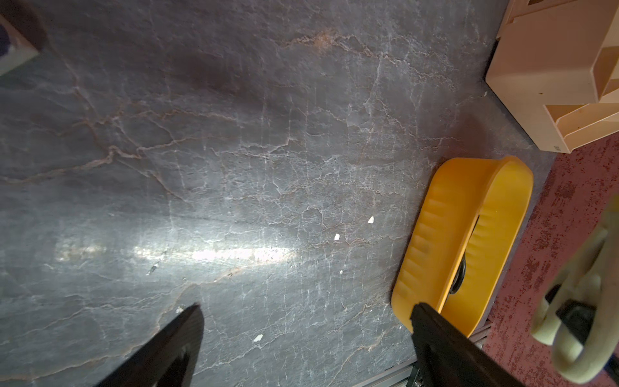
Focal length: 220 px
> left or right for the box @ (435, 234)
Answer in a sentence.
For alignment with the box @ (435, 234), the direction of travel is right.
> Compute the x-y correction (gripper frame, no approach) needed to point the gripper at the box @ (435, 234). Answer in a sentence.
To line the gripper up with the box @ (435, 234) in its own frame, it should move 15.2 centimeters to the right and 7.0 centimeters down.
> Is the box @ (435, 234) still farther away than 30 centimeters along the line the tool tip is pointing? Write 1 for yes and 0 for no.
0
